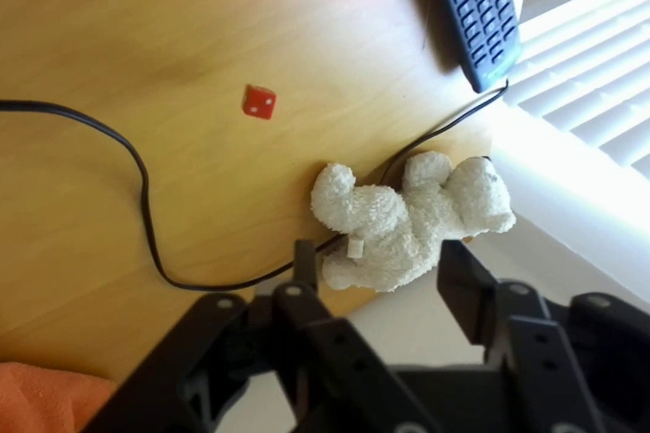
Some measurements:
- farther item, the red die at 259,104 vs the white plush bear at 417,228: the white plush bear
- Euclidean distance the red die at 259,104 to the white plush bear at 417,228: 186 mm
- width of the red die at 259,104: 22 mm
